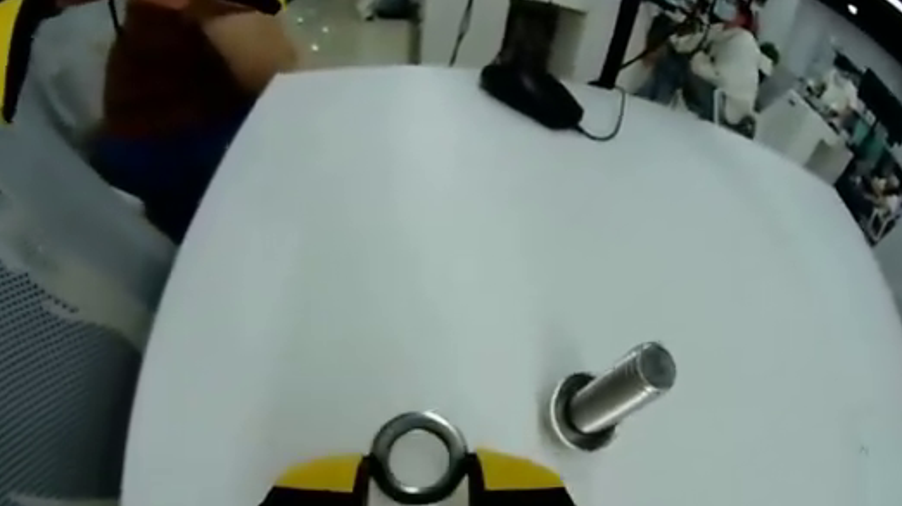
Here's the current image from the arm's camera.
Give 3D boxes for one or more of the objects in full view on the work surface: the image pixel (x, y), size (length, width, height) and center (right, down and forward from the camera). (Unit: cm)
silver metal bolt: [584, 410], [3.4, 2.5, 6.7], [5.9, 5.6, 12.8] cm

